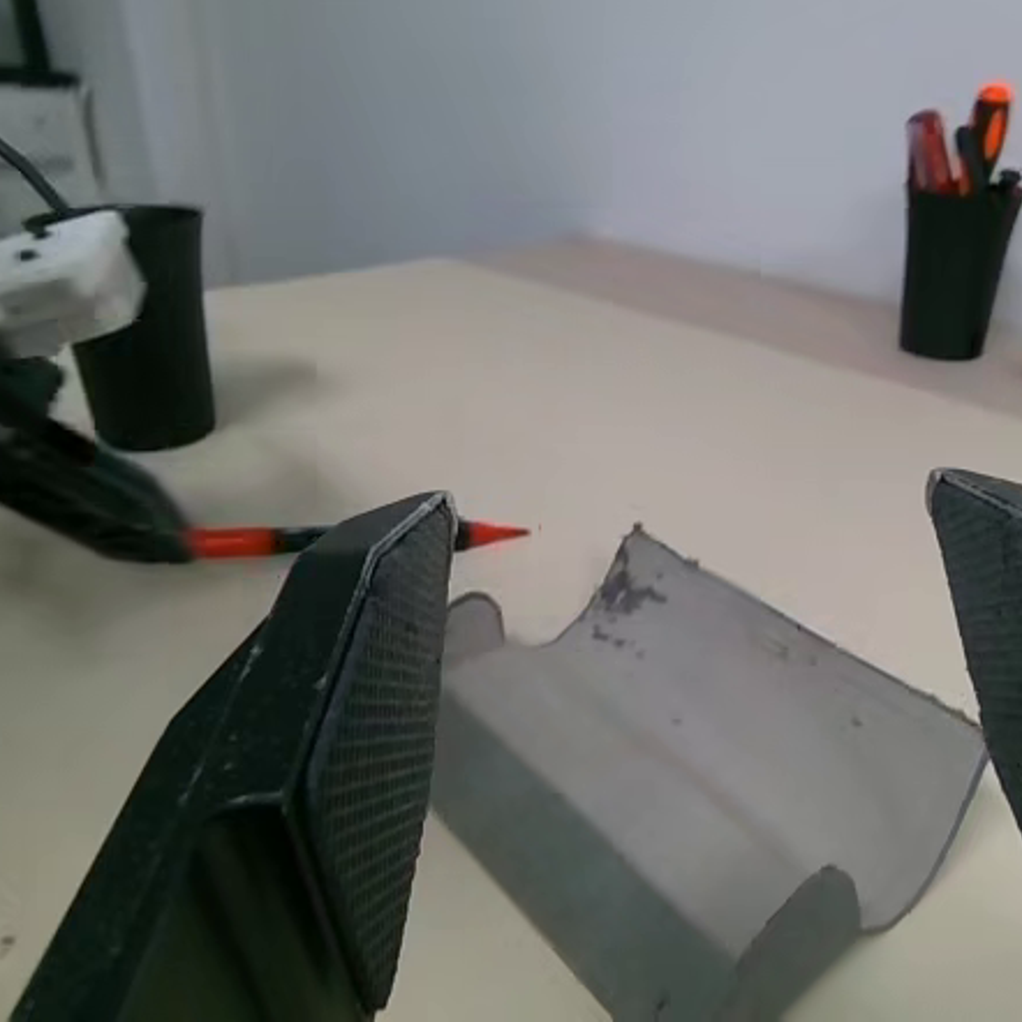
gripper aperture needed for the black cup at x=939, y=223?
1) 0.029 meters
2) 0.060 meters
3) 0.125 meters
2
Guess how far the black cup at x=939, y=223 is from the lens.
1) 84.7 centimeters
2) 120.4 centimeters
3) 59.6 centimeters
3
